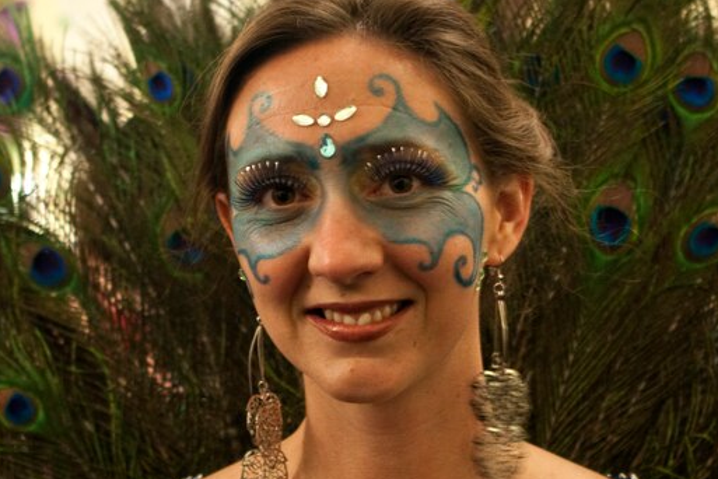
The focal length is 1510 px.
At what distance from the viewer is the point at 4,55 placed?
2.05 meters

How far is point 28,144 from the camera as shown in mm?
2028

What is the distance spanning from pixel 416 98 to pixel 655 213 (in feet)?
2.48

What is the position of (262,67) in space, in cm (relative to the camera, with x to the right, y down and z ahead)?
(-8, -14, 126)

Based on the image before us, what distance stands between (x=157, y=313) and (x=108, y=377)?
0.11m

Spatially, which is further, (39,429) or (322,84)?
(39,429)

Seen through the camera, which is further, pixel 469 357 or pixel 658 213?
pixel 658 213

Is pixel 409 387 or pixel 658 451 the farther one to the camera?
pixel 658 451

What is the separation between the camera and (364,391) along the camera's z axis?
118 cm

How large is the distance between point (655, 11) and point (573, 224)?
1.37ft

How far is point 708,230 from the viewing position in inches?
74.1

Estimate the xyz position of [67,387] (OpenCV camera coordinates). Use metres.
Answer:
(-0.37, 0.19, 1.93)

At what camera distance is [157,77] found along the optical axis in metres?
1.97

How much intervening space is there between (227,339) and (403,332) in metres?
0.79

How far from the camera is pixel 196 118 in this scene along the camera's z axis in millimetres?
1805

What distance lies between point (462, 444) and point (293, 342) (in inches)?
7.1

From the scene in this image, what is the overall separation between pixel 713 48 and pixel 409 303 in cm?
88

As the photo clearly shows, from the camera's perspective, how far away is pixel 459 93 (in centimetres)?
125

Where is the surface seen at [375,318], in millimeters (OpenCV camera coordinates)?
(13, 62, 1179)

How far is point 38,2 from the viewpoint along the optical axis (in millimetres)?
12533

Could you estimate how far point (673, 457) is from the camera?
1.89 meters
